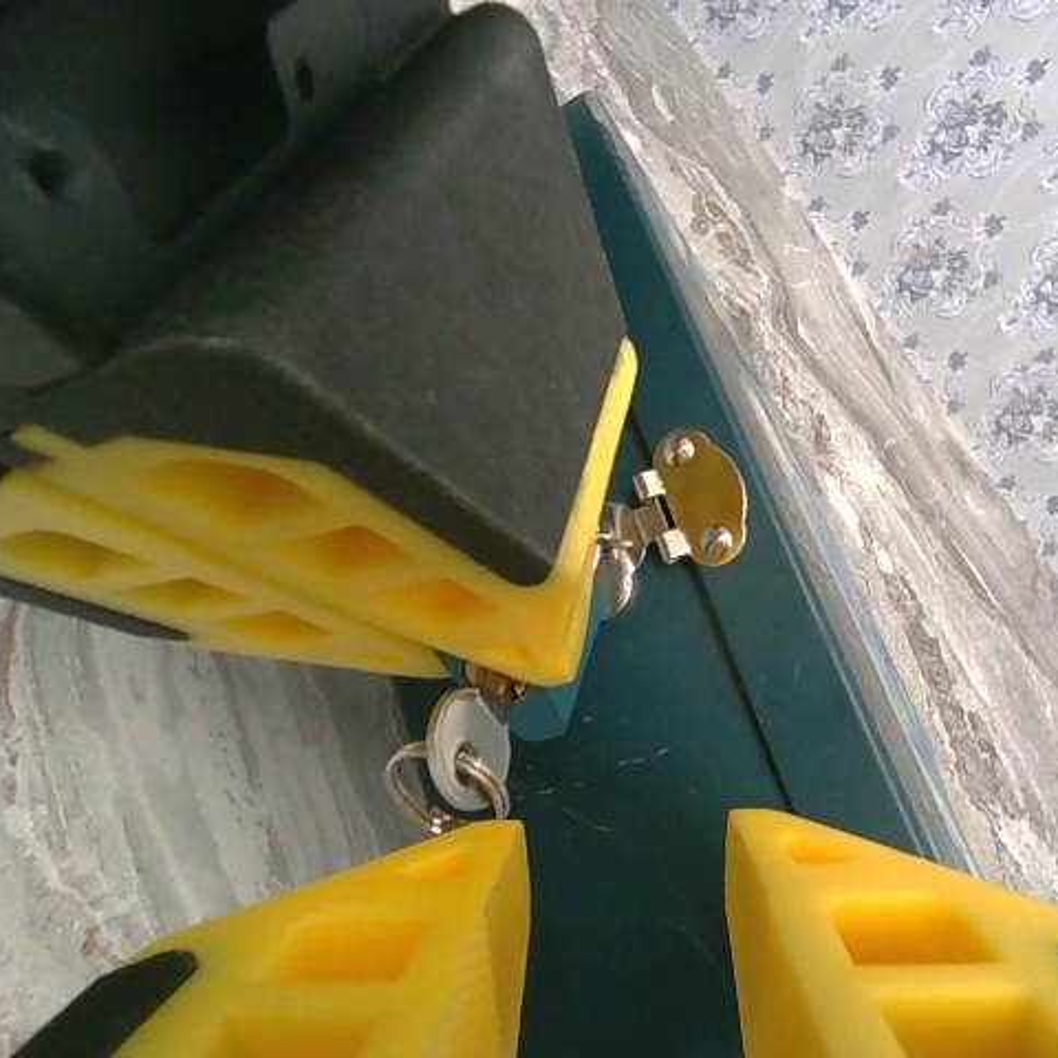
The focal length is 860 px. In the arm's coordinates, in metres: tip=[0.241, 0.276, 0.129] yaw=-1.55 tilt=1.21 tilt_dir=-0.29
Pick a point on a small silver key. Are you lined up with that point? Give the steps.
Small silver key: pixel (472, 728)
Spot straight below the gripper: (261, 1005)
Gap right in the picture ≈ -0.016 m, after correcting for the viewing angle (in raw pixels, the point is right of the landing spot)
Gap up in the picture ≈ 0.014 m
Picture right, in the arm's axes = (cos(yaw), sin(yaw)) = (cos(-1.55), sin(-1.55)) = (0.021, -1.000)
Picture up, in the arm's axes = (-sin(yaw), cos(yaw)) = (1.000, 0.021)
Move = gap right · picture right + gap up · picture up = -0.016 · (0.021, -1.000) + 0.014 · (1.000, 0.021) = (0.014, 0.016) m
New position = tip + move = (0.241, 0.276) + (0.014, 0.016) = (0.255, 0.292) m
Distance to move = √(0.014² + 0.016²) = 0.021 m
Lined up (within 0.02 m)? 0.021 ≥ 0.02, so no
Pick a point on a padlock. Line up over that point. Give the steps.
Padlock: pixel (552, 708)
Spot straight below the gripper: (261, 1005)
Gap right in the picture ≈ -0.005 m, after correcting for the viewing angle (in raw pixels, the point is right of the landing spot)
Gap up in the picture ≈ 0.020 m
Picture right, in the arm's axes = (cos(yaw), sin(yaw)) = (cos(-1.55), sin(-1.55)) = (0.021, -1.000)
Picture up, in the arm's axes = (-sin(yaw), cos(yaw)) = (1.000, 0.021)
Move = gap right · picture right + gap up · picture up = -0.005 · (0.021, -1.000) + 0.020 · (1.000, 0.021) = (0.020, 0.005) m
New position = tip + move = (0.241, 0.276) + (0.020, 0.005) = (0.261, 0.281) m
Distance to move = √(0.020² + 0.005²) = 0.021 m
Lined up to begin with (within 0.02 m)? 0.021 ≥ 0.02, so no
